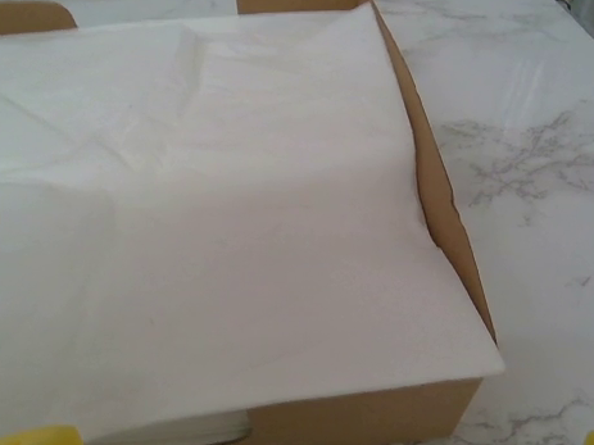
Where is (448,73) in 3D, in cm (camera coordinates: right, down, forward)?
(9.1, -8.9, 30.3)

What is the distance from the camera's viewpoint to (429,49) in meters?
0.322

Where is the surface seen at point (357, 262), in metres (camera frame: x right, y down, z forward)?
(0.019, 0.012, 0.155)

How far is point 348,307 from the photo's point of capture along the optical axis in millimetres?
141

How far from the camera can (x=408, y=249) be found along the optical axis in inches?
6.19

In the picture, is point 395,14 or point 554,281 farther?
point 395,14

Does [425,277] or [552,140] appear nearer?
[425,277]

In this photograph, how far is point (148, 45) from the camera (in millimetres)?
244

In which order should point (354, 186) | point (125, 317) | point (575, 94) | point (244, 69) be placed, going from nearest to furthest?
point (125, 317) < point (354, 186) < point (244, 69) < point (575, 94)

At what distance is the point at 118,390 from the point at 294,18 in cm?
19.9

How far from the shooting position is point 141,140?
0.652 ft

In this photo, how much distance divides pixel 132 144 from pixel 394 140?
0.099m

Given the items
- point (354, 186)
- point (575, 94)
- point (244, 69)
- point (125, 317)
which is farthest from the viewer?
point (575, 94)

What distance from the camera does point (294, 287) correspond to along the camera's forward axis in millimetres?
149

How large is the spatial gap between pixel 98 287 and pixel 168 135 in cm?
7.2

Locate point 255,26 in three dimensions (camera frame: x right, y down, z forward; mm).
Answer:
(-19, -95, 255)

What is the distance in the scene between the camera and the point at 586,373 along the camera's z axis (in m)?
0.172

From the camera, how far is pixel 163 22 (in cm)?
26.2

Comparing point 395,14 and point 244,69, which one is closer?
point 244,69

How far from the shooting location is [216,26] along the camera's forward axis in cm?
25.7

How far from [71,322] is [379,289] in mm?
87

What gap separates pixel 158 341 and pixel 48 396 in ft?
0.094

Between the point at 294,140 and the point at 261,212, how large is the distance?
3.5 centimetres
